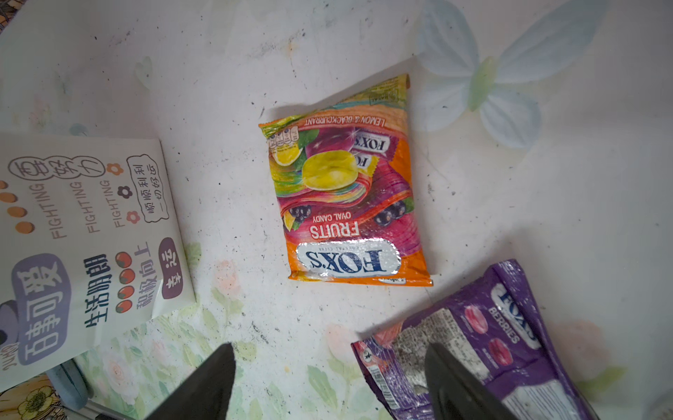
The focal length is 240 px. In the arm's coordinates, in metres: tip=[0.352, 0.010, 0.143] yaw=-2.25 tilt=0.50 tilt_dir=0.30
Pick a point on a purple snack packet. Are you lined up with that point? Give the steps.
Purple snack packet: pixel (487, 324)
Going straight down, the gripper lands at: (381, 264)
Offset right in the picture ~ 0.075 m
Offset up in the picture ~ -0.029 m
Picture right, in the arm's axes = (cos(yaw), sin(yaw)) = (cos(-2.25), sin(-2.25)) = (-0.628, -0.778)
Picture up, in the arm's axes = (-sin(yaw), cos(yaw)) = (0.778, -0.628)
Move = offset right * picture right + offset up * picture up = 0.075 * (-0.628, -0.778) + (-0.029) * (0.778, -0.628) = (-0.070, -0.040) m
New position = tip + move = (0.352, 0.010) + (-0.070, -0.040) = (0.282, -0.030) m
Length of the move = sqrt((-0.070)**2 + (-0.040)**2) = 0.081 m
Lined up (within 0.02 m)? 0.081 >= 0.02, so no
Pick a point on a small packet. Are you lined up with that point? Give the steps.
Small packet: pixel (340, 163)
Going straight down, the gripper lands at: (381, 264)
Offset right in the picture ~ -0.035 m
Offset up in the picture ~ 0.073 m
Picture right, in the arm's axes = (cos(yaw), sin(yaw)) = (cos(-2.25), sin(-2.25)) = (-0.628, -0.778)
Picture up, in the arm's axes = (-sin(yaw), cos(yaw)) = (0.778, -0.628)
Move = offset right * picture right + offset up * picture up = -0.035 * (-0.628, -0.778) + 0.073 * (0.778, -0.628) = (0.079, -0.019) m
New position = tip + move = (0.352, 0.010) + (0.079, -0.019) = (0.431, -0.009) m
Length of the move = sqrt(0.079**2 + (-0.019)**2) = 0.081 m
Lined up (within 0.02 m)? 0.081 >= 0.02, so no
